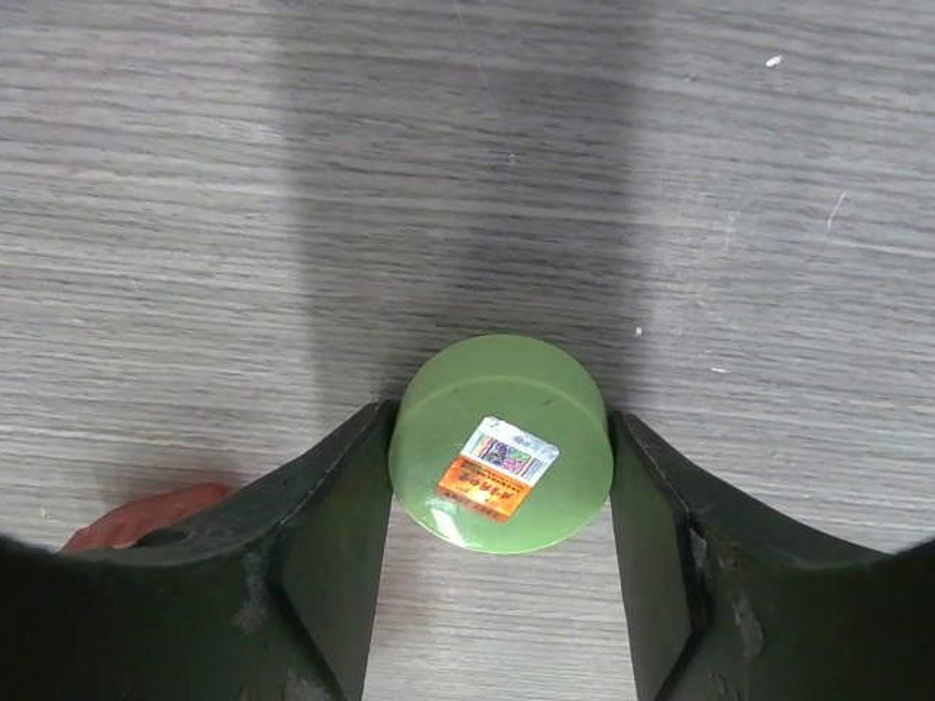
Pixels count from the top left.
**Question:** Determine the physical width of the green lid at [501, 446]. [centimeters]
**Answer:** Around 4.5cm, I'd say.

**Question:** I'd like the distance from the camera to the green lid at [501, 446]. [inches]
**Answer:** Looks like 5.1in.

